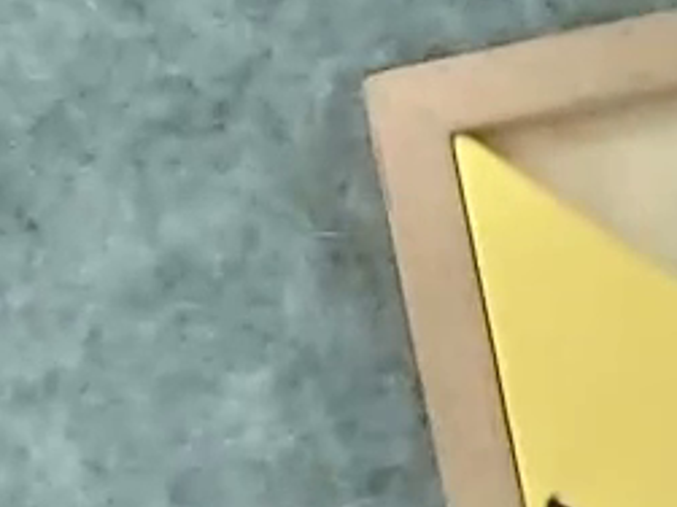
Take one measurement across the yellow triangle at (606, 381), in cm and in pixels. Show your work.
Physical size ~ 3.6 cm
Edges: (526, 502), (676, 278)
Size in the image = sqrt((676 - 526)**2 + (502 - 278)**2) = 270 px
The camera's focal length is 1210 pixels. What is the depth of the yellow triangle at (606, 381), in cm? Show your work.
Depth = focal length * physical size / size in the image = 1210 * 3.6 / 270 = 16.1 cm
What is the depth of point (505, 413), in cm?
16.1
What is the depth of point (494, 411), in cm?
16.1
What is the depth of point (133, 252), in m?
0.170
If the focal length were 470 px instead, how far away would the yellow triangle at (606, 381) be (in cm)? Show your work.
Depth = focal length * physical size / size in the image = 470 * 3.6 / 270 = 6.3 cm
